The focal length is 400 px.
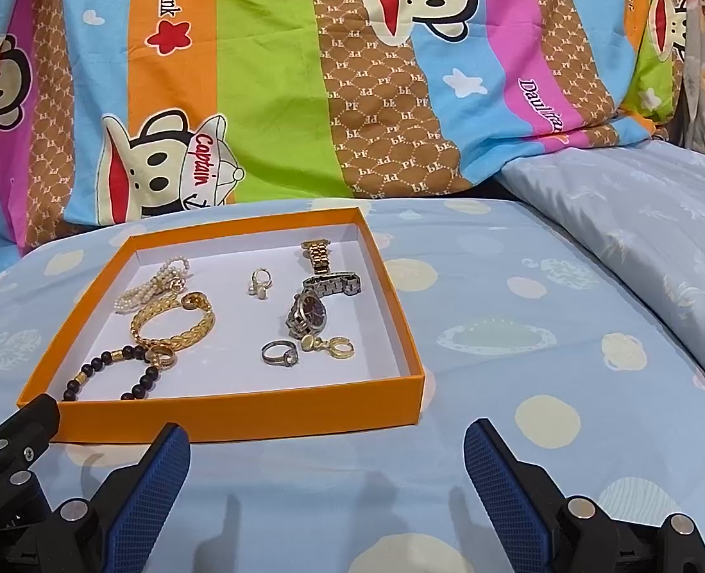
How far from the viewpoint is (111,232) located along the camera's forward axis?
409 millimetres

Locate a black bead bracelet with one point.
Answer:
[113, 374]

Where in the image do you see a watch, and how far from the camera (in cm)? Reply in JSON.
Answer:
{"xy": [309, 310], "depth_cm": 23.8}

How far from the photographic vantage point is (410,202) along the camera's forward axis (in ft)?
1.40

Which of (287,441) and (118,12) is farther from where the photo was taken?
(118,12)

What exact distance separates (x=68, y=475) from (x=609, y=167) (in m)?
0.62

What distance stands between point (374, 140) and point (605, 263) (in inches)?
12.68

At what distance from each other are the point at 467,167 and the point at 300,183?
0.20 meters

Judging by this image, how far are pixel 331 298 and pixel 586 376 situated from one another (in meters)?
0.17

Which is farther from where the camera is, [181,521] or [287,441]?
[287,441]

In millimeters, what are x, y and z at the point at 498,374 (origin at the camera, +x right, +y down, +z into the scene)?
(80, 46, 202)

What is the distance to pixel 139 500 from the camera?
0.224ft

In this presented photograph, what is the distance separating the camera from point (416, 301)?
265 millimetres

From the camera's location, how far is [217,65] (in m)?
0.48

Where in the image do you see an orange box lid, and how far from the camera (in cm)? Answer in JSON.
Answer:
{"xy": [235, 412], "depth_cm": 15.9}

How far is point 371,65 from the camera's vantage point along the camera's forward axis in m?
0.50

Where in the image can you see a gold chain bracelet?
(174, 323)

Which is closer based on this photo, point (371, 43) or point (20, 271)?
point (20, 271)

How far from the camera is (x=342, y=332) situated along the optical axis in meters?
0.24

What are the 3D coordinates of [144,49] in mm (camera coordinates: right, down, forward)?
(-290, -352, 442)

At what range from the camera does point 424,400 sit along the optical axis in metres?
0.19
